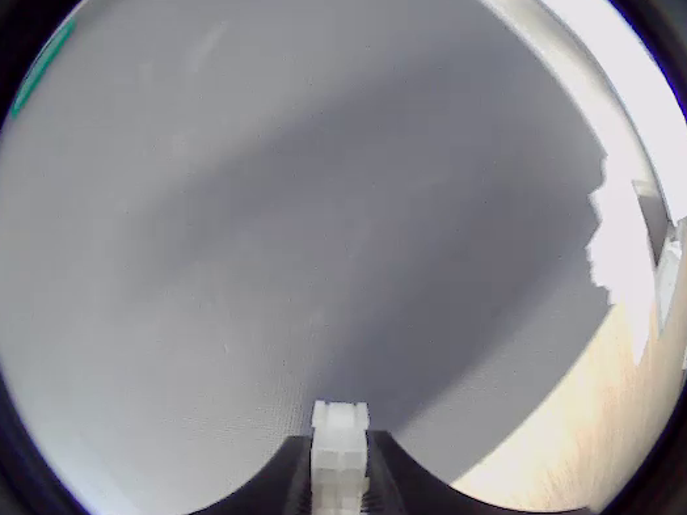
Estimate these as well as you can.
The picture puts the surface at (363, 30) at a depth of 9.4 cm.
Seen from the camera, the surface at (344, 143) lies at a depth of 9.2 cm.
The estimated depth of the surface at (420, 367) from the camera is 9.3 cm.
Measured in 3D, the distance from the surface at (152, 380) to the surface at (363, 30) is 12.3 cm.
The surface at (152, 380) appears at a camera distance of 8.5 cm.
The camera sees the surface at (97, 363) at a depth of 8.2 cm.
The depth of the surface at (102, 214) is 8.4 cm.
